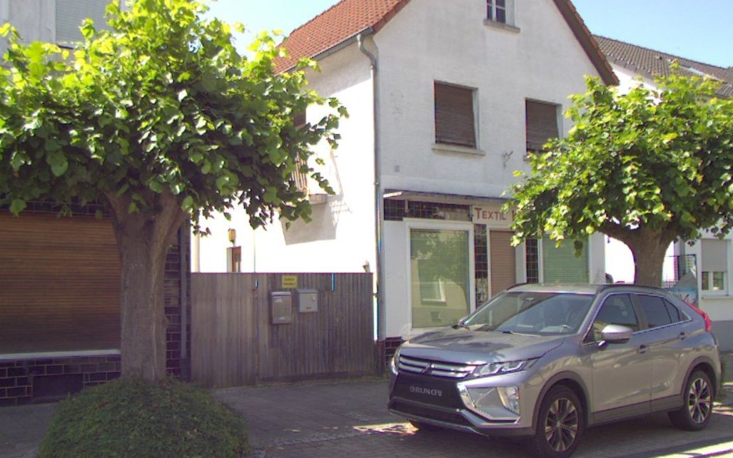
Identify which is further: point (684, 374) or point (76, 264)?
point (76, 264)

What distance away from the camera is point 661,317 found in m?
8.84

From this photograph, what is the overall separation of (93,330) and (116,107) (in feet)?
15.9

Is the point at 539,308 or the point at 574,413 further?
the point at 539,308

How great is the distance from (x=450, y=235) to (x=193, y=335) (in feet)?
18.6

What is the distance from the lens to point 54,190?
640cm

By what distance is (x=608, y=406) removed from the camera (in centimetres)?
763

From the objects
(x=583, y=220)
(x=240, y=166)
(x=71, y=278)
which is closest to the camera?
(x=240, y=166)

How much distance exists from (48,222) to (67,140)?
4281 millimetres

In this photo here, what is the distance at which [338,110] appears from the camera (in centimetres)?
707

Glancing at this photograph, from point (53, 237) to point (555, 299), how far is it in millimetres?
6626

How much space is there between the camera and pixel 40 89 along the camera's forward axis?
18.6ft

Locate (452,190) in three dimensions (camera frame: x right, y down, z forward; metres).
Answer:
(1.55, -0.67, 13.66)

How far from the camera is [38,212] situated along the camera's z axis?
9109mm

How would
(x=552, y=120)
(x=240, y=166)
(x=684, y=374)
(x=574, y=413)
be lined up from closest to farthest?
(x=240, y=166) → (x=574, y=413) → (x=684, y=374) → (x=552, y=120)

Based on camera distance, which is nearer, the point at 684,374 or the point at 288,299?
the point at 684,374

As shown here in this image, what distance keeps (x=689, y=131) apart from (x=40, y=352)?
9.53 meters

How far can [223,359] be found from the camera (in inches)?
422

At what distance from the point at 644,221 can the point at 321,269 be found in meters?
4.87

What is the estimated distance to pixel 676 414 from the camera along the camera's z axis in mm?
8636

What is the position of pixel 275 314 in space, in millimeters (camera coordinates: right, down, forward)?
(-1487, 1333, 11272)

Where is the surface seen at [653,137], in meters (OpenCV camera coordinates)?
(3.77, -1.16, 10.32)

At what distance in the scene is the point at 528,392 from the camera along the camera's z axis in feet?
22.2
